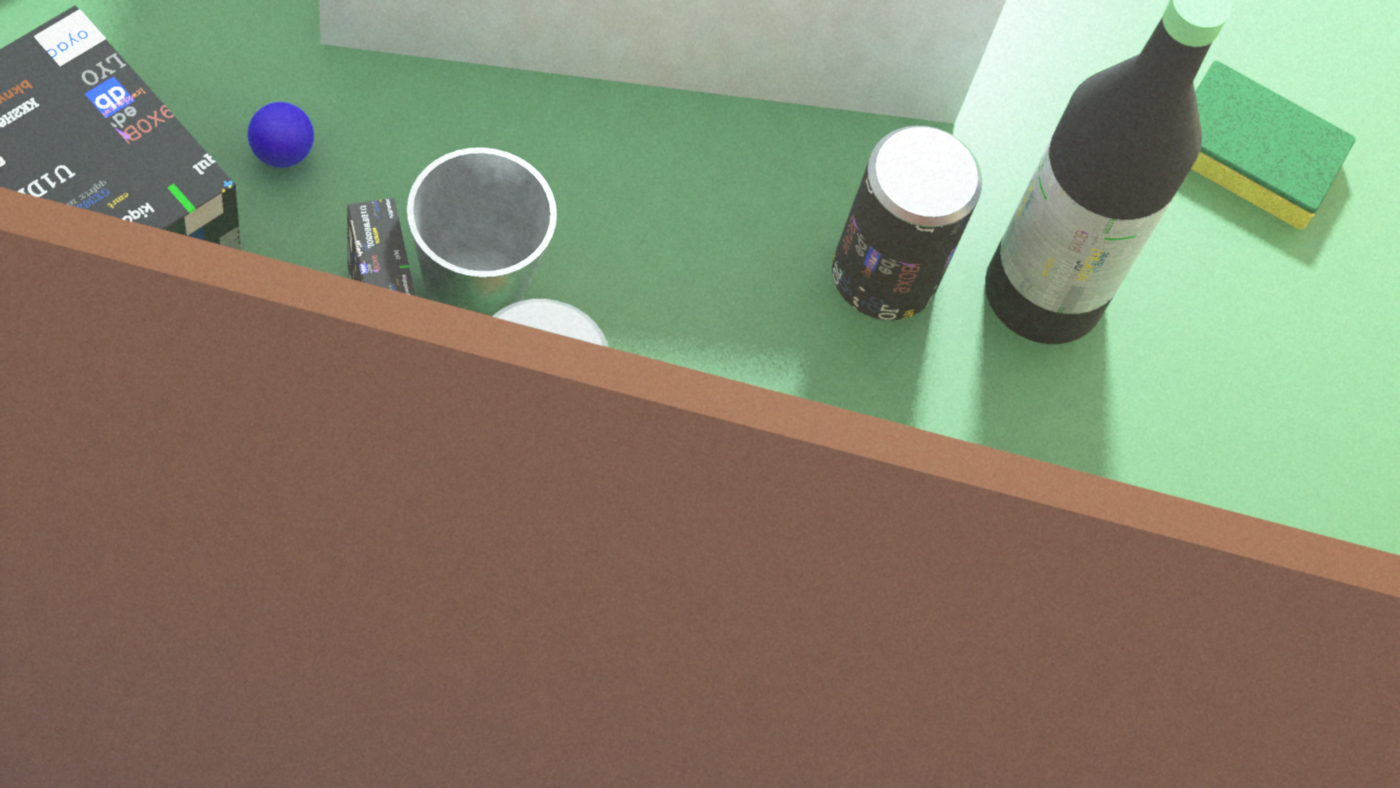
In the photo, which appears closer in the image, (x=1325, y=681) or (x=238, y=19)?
(x=1325, y=681)

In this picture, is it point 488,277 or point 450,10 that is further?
point 450,10

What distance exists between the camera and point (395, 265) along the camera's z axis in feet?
4.312

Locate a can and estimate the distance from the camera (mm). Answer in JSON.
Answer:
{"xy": [906, 222], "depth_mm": 1316}

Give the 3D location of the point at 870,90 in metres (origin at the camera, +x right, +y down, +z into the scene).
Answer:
(0.106, -0.189, 1.464)

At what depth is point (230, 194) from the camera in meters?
1.315

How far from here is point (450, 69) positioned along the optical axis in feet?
4.789

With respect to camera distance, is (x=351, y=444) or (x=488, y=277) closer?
(x=351, y=444)

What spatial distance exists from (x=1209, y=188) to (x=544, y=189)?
444mm

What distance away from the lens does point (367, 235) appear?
1.320 metres

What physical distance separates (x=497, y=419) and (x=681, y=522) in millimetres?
111

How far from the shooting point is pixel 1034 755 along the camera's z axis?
128.9 cm

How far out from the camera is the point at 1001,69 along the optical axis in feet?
4.968

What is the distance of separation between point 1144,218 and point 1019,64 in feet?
0.821

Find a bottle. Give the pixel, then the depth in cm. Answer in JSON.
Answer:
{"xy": [1104, 182], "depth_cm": 126.9}

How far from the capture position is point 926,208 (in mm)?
1316

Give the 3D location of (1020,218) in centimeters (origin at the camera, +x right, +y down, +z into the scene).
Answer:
(18.6, -10.2, 136.4)

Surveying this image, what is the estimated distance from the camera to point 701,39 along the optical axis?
142.6cm

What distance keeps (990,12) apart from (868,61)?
8.8 cm
